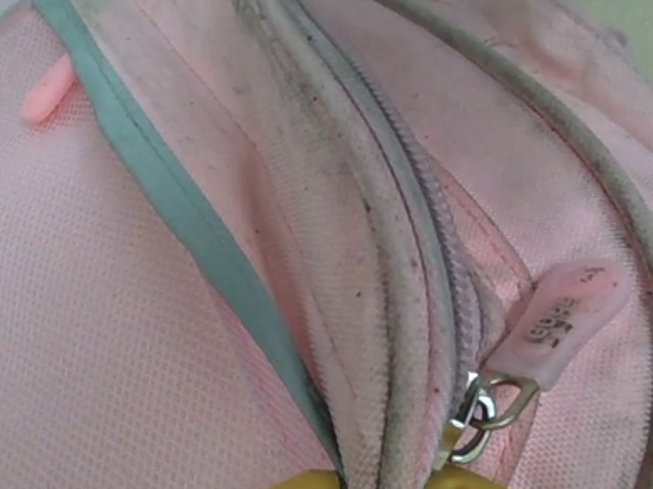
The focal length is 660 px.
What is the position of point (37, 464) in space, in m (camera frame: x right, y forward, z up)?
(-0.059, 0.135, -0.045)

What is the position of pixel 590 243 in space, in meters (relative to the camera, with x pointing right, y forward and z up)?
(0.046, 0.111, 0.000)

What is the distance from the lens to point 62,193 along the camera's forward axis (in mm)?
167

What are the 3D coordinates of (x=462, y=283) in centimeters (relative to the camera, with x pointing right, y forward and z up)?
(2.0, 9.2, -0.6)

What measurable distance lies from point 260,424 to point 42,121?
0.114 m

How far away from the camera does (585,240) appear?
11.1 cm

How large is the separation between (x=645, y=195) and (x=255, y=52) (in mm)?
83

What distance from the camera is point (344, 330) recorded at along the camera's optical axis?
93 millimetres

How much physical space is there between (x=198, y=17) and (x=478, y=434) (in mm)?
119

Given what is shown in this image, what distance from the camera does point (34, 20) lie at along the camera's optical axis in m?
0.203

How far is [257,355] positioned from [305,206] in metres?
0.032

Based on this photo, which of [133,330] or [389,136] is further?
[133,330]

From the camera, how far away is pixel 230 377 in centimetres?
12.4

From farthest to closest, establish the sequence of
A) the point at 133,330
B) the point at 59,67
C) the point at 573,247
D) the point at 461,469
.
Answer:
1. the point at 59,67
2. the point at 133,330
3. the point at 573,247
4. the point at 461,469

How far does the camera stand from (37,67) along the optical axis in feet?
0.635

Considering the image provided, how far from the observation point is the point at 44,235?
163mm

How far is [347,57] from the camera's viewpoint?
4.76 inches

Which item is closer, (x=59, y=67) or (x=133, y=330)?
(x=133, y=330)

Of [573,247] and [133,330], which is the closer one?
[573,247]

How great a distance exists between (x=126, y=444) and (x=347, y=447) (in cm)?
6.2

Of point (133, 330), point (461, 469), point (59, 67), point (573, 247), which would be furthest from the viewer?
point (59, 67)

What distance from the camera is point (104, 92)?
160 millimetres
